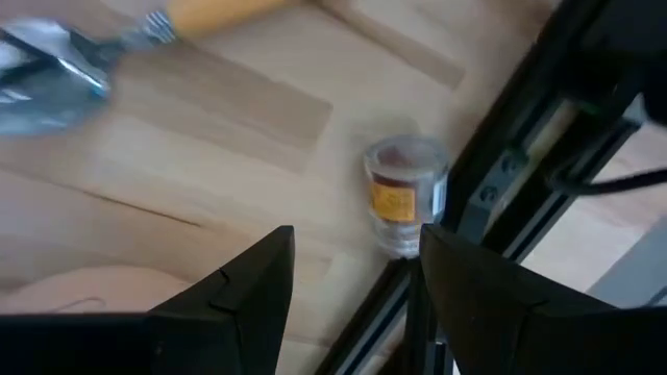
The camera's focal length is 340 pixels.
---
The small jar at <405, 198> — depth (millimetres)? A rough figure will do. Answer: about 168 millimetres
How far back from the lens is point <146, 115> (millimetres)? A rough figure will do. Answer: about 166 millimetres
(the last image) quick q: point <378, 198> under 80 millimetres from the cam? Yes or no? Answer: no
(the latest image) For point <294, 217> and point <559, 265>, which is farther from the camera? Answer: point <559, 265>
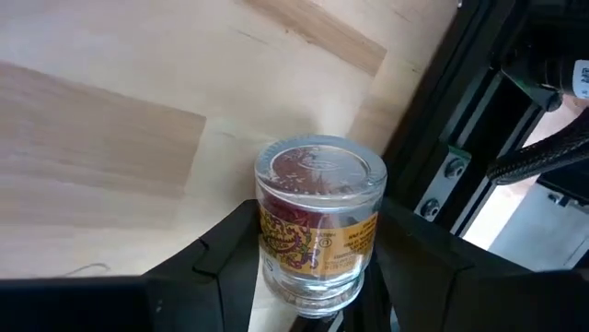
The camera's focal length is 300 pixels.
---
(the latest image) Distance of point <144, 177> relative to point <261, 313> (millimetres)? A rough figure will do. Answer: about 98 millimetres
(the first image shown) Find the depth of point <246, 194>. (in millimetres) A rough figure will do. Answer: about 195 millimetres
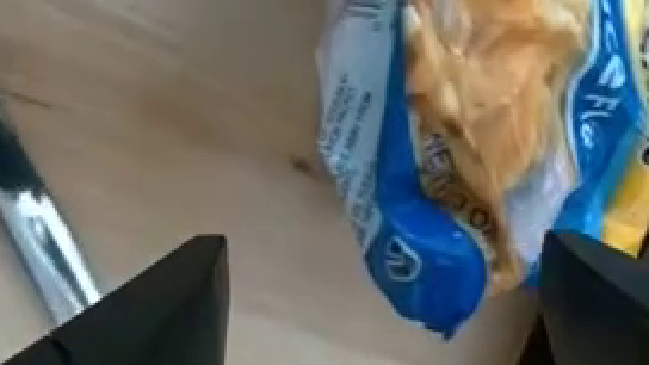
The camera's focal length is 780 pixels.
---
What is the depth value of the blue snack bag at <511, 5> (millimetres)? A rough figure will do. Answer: about 113 millimetres
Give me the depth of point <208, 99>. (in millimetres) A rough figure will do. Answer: about 151 millimetres
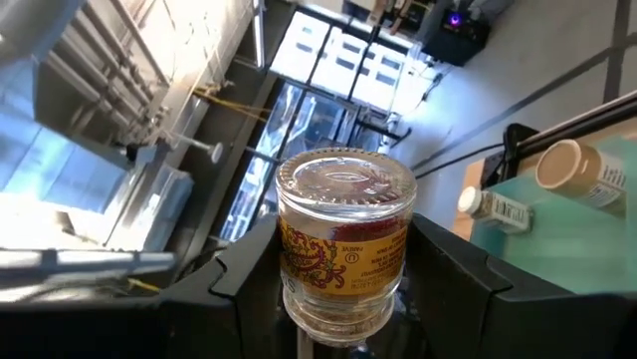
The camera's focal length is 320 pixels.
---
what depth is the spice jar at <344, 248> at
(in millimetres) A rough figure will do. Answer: about 87 millimetres
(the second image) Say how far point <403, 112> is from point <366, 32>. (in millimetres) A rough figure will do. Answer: about 41 millimetres
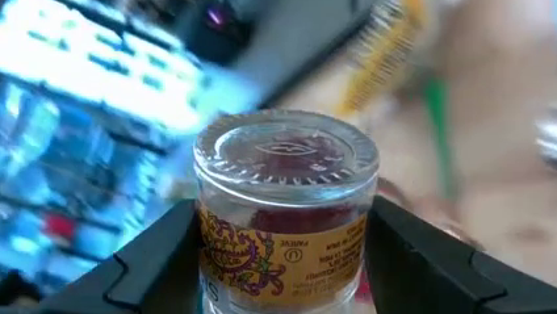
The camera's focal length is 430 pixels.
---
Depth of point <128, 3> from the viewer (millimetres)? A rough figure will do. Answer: about 3779 millimetres
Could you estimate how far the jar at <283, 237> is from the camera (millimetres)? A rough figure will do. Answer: about 84 millimetres
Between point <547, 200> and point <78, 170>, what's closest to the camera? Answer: point <547, 200>
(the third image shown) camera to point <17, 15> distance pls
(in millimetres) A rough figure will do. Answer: about 133 millimetres
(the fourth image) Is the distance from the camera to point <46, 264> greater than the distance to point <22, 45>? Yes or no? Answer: yes
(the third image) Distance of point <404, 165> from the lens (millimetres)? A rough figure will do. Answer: about 110 millimetres
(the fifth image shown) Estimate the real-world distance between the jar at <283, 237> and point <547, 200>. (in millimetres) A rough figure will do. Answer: about 246 millimetres
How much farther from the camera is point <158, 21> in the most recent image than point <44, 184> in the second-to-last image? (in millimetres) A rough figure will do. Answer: 2144 millimetres
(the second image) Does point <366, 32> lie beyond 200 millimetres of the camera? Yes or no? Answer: no
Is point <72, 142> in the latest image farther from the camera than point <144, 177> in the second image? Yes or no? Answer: yes
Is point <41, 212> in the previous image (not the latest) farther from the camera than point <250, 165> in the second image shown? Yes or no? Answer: yes
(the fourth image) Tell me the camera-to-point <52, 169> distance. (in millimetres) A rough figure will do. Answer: about 1691 millimetres
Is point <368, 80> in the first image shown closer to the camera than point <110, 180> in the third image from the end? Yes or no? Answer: no
